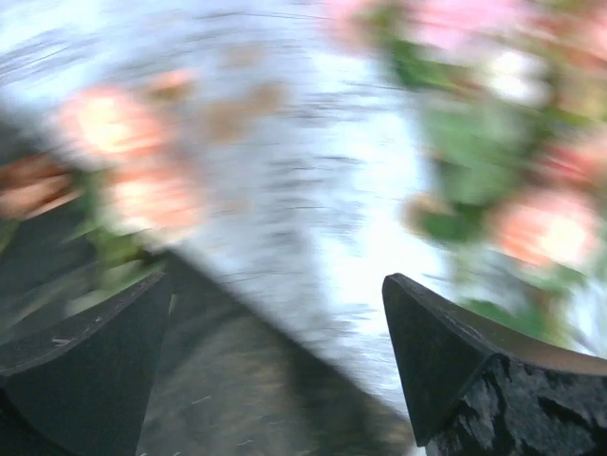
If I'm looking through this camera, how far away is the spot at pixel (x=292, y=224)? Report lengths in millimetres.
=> 352
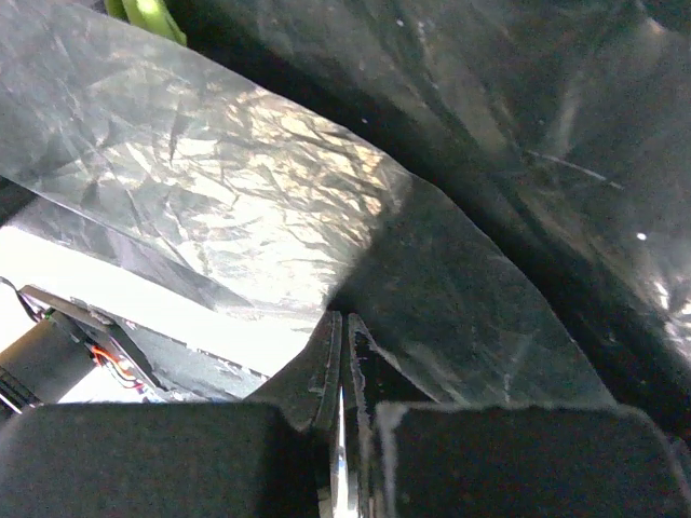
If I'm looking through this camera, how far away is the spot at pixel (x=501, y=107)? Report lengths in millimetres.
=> 76
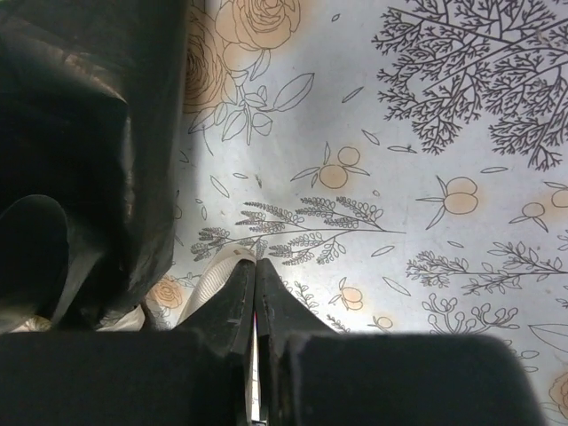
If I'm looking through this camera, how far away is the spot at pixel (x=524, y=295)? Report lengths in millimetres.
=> 152
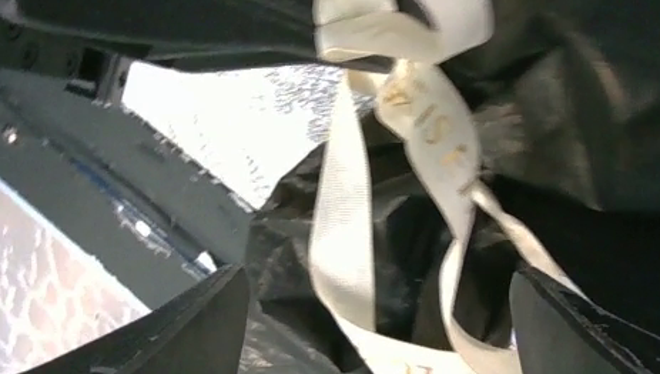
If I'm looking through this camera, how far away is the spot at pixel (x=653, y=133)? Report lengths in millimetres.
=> 141
